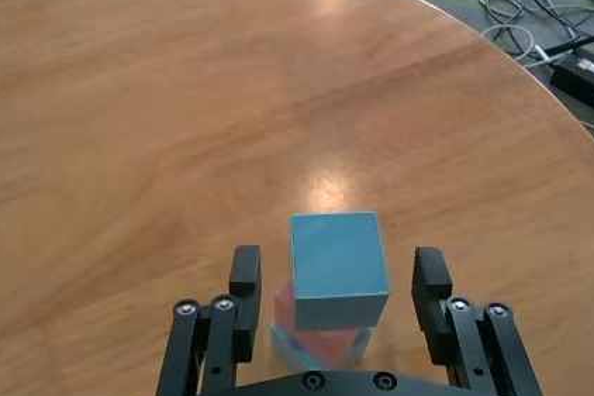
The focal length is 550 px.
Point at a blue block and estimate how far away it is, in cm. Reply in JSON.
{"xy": [342, 286], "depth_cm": 16.9}
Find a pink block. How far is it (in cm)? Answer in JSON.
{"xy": [330, 345], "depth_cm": 20.8}
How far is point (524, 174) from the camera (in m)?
0.31
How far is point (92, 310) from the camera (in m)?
0.26
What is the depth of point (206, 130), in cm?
32.8
